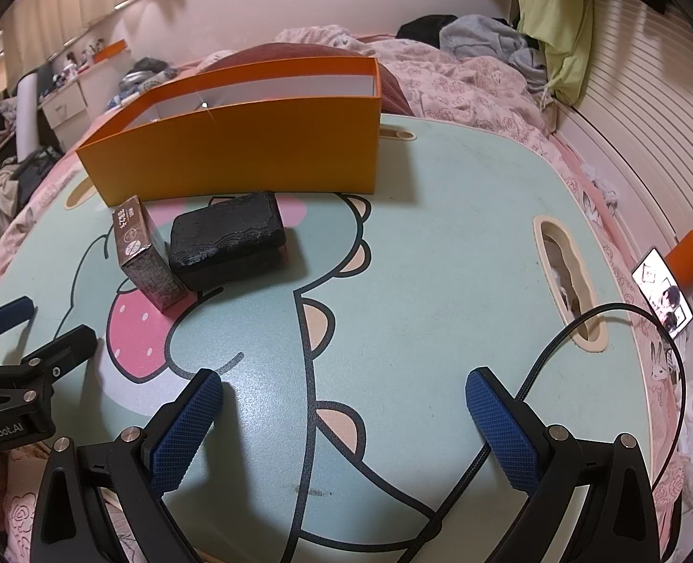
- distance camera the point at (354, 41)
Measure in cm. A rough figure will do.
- 66 cm
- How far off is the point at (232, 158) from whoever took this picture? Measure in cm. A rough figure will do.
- 16 cm
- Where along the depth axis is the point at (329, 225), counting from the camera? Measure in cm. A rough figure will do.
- 17 cm
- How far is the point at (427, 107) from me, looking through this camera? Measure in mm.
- 457 mm
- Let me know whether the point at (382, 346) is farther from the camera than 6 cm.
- Yes
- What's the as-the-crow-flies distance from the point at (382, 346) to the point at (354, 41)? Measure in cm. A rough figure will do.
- 92 cm
